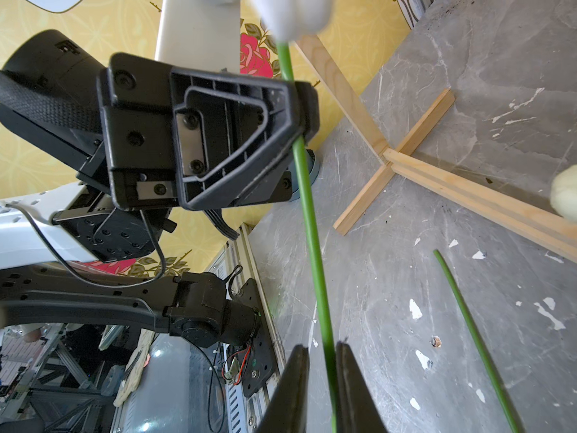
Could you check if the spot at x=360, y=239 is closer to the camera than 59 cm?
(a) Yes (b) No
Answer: a
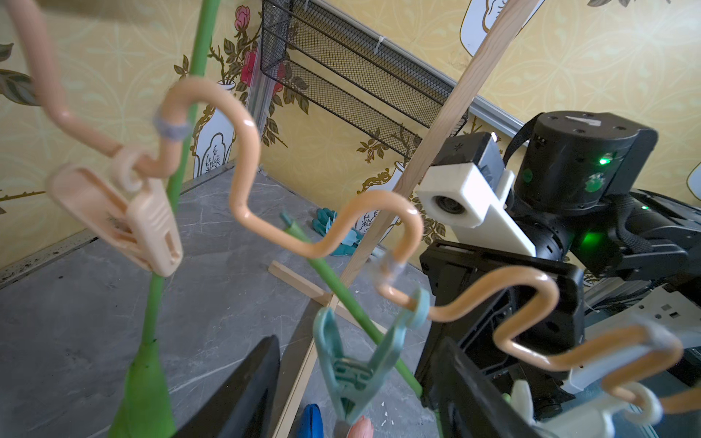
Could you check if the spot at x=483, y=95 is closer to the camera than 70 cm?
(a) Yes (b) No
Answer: a
